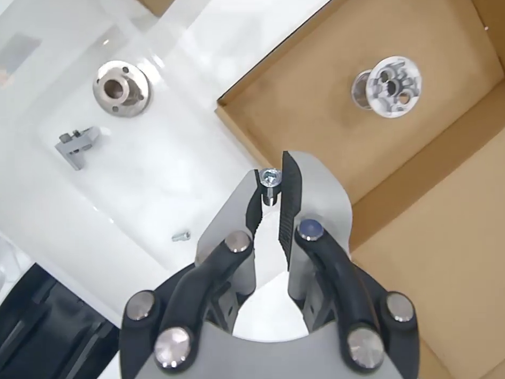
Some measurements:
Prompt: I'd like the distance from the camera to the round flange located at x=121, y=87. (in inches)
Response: Somewhere near 10.5 inches.

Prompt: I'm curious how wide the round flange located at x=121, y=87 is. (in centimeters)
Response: Roughly 5.9 centimeters.

